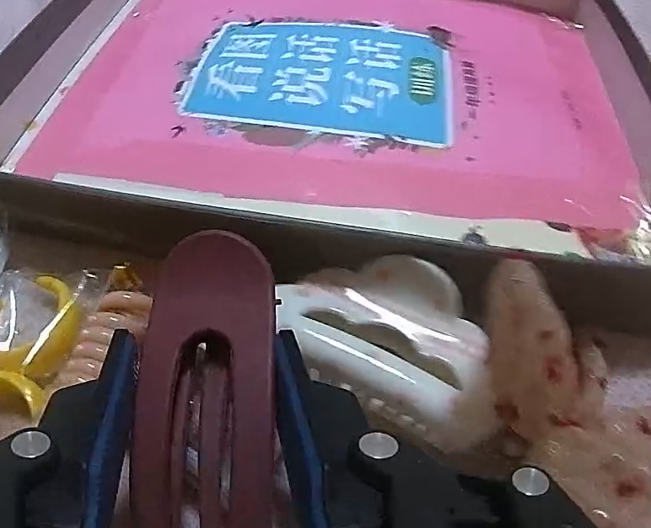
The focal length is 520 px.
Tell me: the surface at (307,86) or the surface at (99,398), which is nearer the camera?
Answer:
The surface at (99,398)
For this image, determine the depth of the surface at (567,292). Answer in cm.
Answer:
14.9cm
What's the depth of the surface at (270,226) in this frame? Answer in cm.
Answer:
14.4cm
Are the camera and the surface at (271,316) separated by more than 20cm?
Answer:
Nope
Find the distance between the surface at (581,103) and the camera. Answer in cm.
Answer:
23.1cm
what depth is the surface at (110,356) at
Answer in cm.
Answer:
10.2cm
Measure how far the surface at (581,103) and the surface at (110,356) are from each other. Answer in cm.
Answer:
24.1cm
